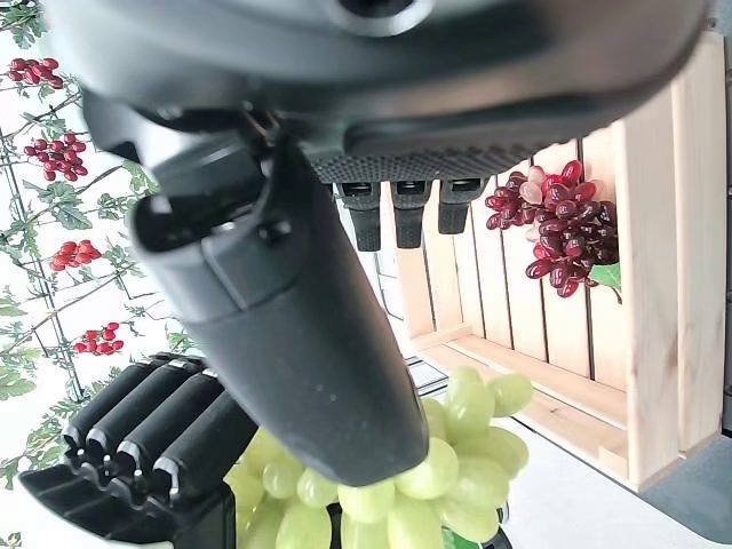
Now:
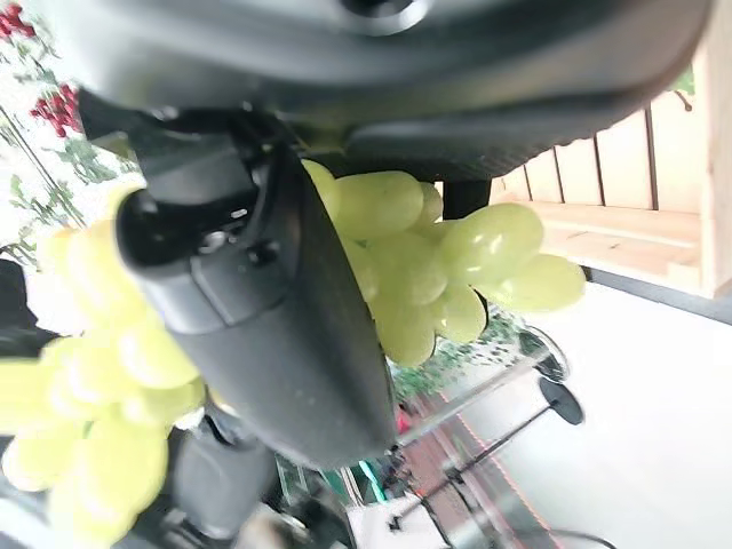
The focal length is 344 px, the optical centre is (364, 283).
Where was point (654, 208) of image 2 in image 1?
[591, 378]
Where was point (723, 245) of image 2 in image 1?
[647, 441]
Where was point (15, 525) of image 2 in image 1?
out of view
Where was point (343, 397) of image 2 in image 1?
on the gripper
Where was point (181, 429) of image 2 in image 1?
out of view
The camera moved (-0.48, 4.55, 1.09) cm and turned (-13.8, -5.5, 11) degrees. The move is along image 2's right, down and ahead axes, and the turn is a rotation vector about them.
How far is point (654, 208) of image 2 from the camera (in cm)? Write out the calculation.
In image 1: (591, 378)
Lens distortion: small
Without the rotation = (591, 378) rotated by (13.8, 5.5, -11) degrees = (643, 247)
Parallax in y = 247 − 208 = 39 px
Pixels from centre = 247 − 283 = -36 px
Depth = (focal length × move down − pixels from centre × move ahead) / parallax = (344 × 4.55 − (-36) × 1.09) / 39 = (1565.2 − (-39.24)) / 39 = 1604.44 / 39 = 41.1 cm
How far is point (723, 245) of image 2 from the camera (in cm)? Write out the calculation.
In image 1: (647, 441)
Lens distortion: small
Without the rotation = (647, 441) rotated by (13.8, 5.5, -11) degrees = (705, 299)
Parallax in y = 299 − 245 = 54 px
Pixels from centre = 299 − 283 = 16 px
Depth = (focal length × move down − pixels from centre × move ahead) / parallax = (344 × 4.55 − 16 × 1.09) / 54 = (1565.2 − 17.44) / 54 = 1547.76 / 54 = 28.7 cm
